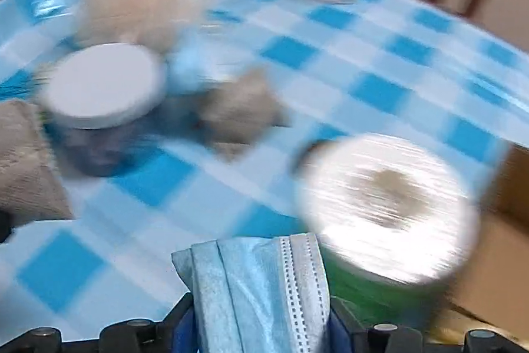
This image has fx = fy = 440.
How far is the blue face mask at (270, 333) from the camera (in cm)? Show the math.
Actual size ≈ 3.5 cm
Opposite edges: (199, 346), (328, 323)
Size in pixels = √((328 - 199)² + (346 - 323)²) = 131 px
Distance from the camera = focal length · actual size / size in pixels = 440 · 3.5 / 131 = 11.8 cm
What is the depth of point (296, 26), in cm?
52.1
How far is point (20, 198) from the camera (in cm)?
17.2
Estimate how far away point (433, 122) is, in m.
0.432
